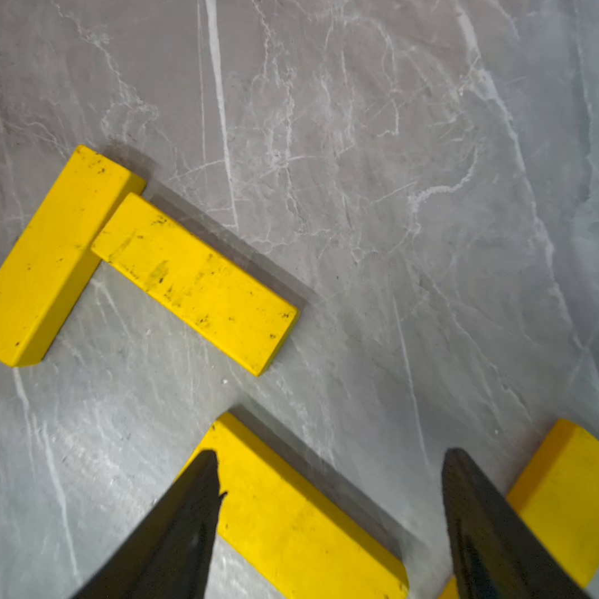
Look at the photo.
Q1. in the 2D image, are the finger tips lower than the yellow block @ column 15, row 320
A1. yes

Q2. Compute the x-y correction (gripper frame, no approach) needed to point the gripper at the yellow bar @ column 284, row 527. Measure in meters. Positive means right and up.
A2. -0.018, -0.060

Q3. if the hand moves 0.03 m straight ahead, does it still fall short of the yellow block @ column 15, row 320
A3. yes

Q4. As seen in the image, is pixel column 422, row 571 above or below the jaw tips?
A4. below

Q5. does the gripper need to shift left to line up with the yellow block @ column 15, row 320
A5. yes

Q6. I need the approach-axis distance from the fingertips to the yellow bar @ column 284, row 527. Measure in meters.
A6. 0.021

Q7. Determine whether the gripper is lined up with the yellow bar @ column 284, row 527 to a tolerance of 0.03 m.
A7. no

